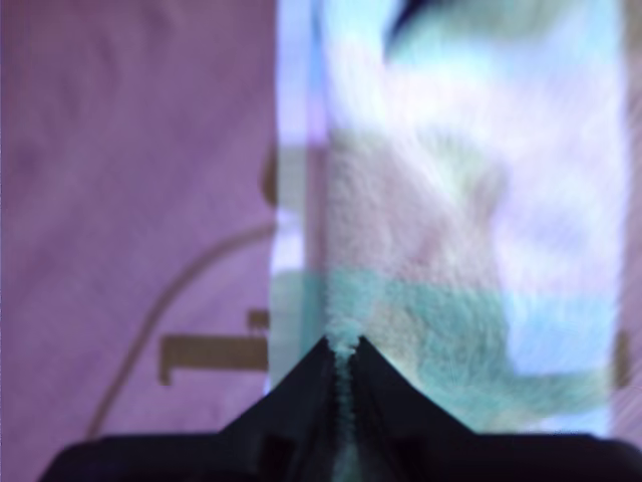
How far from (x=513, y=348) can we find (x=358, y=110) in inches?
3.94

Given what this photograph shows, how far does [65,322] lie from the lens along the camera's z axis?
21.1 centimetres

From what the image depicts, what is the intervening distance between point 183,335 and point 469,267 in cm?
12.5

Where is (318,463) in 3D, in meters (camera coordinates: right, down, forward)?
(-0.002, 0.044, 0.093)

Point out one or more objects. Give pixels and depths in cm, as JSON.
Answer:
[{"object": "towel", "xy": [452, 252], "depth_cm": 15.8}]

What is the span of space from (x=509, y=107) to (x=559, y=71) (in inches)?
0.88

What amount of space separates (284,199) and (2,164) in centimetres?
15.0

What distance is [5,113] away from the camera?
0.232 meters

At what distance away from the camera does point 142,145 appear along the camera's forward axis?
0.704 feet

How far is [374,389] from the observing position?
0.312 feet

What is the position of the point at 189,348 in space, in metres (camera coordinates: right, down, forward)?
(-0.060, 0.045, 0.198)

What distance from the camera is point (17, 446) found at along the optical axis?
0.208 metres

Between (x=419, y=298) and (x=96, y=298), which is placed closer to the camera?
(x=419, y=298)

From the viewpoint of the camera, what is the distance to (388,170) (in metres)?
0.164

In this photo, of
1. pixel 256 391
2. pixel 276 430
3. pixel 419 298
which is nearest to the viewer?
pixel 276 430

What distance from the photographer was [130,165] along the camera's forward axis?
8.45 inches

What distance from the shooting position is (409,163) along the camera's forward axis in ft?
0.538

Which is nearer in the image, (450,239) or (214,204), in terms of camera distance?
(450,239)
